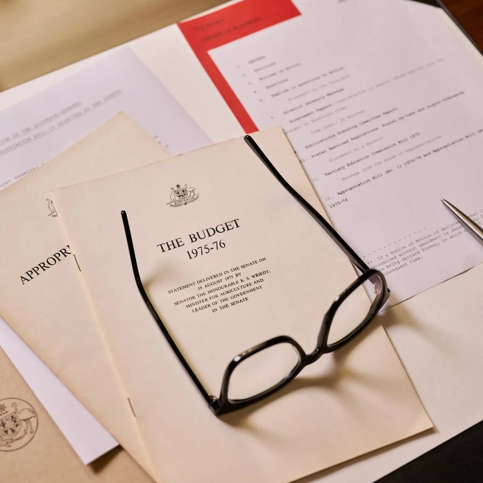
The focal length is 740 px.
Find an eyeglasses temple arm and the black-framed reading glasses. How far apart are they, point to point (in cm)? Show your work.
Eyeglasses temple arm: pixel (157, 317), depth ≈ 49.3 cm
Black-framed reading glasses: pixel (281, 348), depth ≈ 48.8 cm
Gap in the image plane ≈ 8.5 cm
Depth gap = 49.3 - 48.8 = 0.5 cm
Total distance = √(gap in the image plane² + depth gap²) = √(8.5² + 0.5²) = 8.5 cm
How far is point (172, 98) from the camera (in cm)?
59.7
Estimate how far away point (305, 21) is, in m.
0.636
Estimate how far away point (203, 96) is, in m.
0.600
